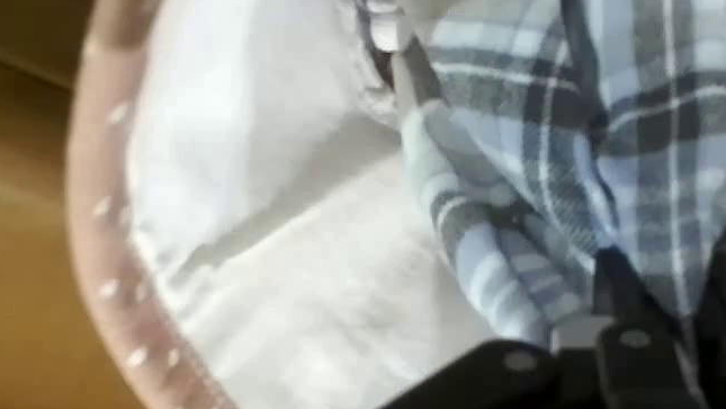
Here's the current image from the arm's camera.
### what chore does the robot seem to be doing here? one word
laundry

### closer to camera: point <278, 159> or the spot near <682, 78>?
spot near <682, 78>

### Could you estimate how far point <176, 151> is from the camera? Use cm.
23.2

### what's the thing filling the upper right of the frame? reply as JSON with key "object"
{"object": "plaid fabric"}

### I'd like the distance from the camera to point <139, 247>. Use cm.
21.7

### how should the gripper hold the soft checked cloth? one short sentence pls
Pinch a thick fold firmly and lift slowly so it doesn't slip or snag.

